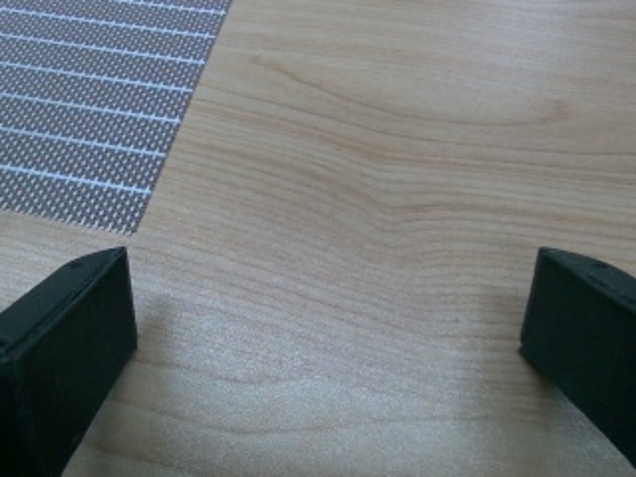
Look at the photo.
Tell me how far into the scene pixel (362, 408) sits, measured from the camera.
9.3 centimetres
I need to know: is pixel (412, 92) over 30 centimetres from the camera? Write 1 for yes and 0 for no.
0
Can you tell how much farther the camera is from pixel (165, 42) than from pixel (46, 140)?
2.0 centimetres
How far is pixel (322, 136) located from pixel (130, 46)?
7.4 centimetres
Camera-to-pixel (229, 114) range?
12.8 centimetres
Camera-to-pixel (130, 46) range?
13.9 centimetres
